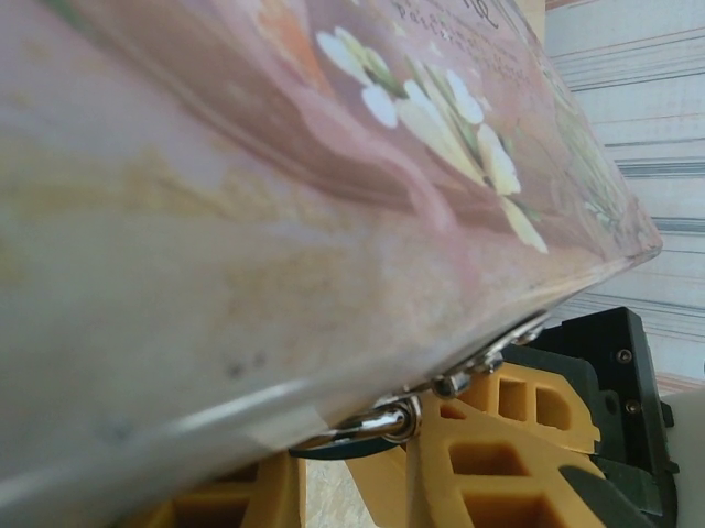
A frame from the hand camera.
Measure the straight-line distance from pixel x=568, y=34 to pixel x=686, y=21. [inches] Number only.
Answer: 4.7
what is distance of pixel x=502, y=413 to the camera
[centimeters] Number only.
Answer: 11.3
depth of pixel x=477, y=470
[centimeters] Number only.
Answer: 6.4
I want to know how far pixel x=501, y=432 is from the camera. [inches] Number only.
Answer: 2.7
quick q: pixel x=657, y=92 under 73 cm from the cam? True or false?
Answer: true
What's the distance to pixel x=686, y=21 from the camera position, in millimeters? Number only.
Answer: 481
